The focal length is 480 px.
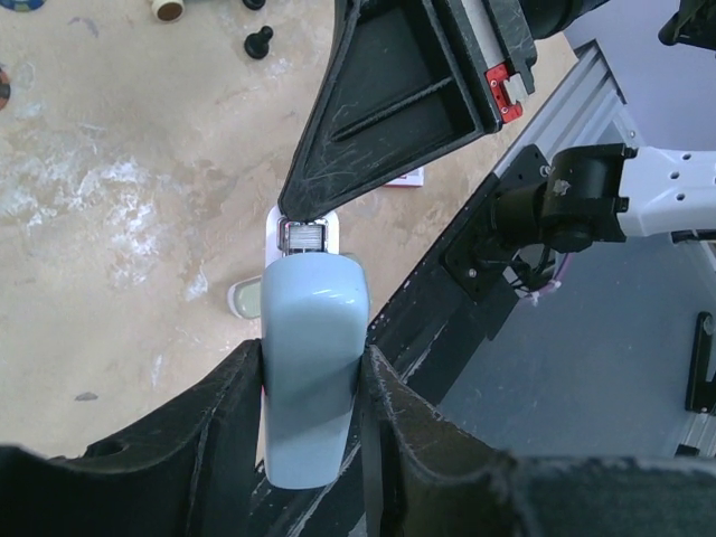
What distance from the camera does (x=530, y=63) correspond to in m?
0.170

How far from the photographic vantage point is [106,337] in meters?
0.341

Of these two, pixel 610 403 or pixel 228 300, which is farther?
pixel 610 403

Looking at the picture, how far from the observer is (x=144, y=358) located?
1.162ft

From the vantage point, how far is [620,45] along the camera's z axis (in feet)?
2.070

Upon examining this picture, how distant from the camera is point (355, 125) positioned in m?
0.183

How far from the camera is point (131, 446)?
0.229 ft

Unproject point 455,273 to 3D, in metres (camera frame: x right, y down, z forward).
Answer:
(0.101, 0.005, 0.503)

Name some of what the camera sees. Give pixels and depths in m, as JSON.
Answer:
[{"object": "metal staple channel", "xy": [304, 236], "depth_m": 0.184}]

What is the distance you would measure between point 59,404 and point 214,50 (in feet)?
0.974

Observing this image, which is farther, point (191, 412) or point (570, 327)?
point (570, 327)

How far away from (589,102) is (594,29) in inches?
3.67

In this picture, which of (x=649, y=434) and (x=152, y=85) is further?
(x=649, y=434)

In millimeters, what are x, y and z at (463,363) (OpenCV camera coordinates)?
(110, 99, 509)

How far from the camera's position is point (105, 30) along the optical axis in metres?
0.348

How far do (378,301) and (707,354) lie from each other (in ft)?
1.932

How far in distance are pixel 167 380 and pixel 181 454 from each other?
0.326 metres

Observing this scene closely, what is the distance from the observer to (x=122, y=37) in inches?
13.95
